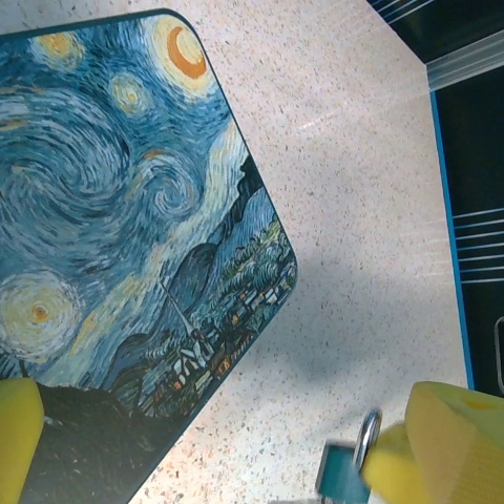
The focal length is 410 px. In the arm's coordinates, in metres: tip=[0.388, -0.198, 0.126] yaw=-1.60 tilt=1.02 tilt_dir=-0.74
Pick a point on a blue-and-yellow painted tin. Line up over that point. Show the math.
Blue-and-yellow painted tin: pixel (70, 189)
Spot straight below the gripper: (122, 388)
Error right in the image ~ -0.022 m
Error up in the image ~ 0.056 m
Image right, in the arm's axes = (cos(yaw), sin(yaw)) = (cos(-1.60), sin(-1.60)) = (-0.029, -1.000)
Image up, in the arm's axes = (-sin(yaw), cos(yaw)) = (1.000, -0.029)
Move = error right * image right + error up * image up = -0.022 * (-0.029, -1.000) + 0.056 * (1.000, -0.029) = (0.057, 0.020) m
Goal = tip + move = (0.388, -0.198) + (0.057, 0.020) = (0.445, -0.178) m
Length of the move = sqrt(0.057**2 + 0.020**2) = 0.060 m
Already lined up (within 0.02 m)? 0.060 >= 0.02, so no
